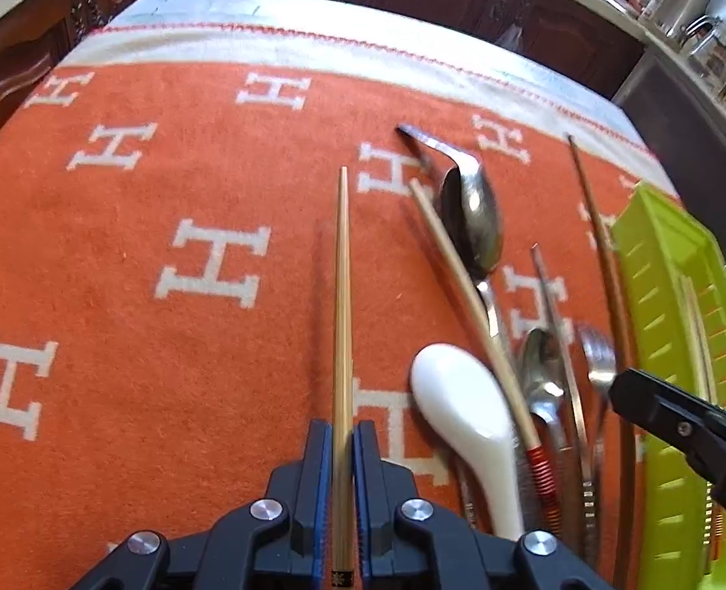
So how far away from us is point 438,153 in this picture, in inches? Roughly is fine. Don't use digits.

Ten inches

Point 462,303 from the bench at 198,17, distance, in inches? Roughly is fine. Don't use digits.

Fourteen inches

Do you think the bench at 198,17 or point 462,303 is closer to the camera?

Point 462,303

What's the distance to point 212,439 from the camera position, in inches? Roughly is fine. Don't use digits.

Five inches

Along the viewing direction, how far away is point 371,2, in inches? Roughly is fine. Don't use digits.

Twenty-eight inches

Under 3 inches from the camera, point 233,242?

No

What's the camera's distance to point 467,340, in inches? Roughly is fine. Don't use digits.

Seven inches

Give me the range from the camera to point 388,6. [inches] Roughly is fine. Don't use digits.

Twenty-eight inches

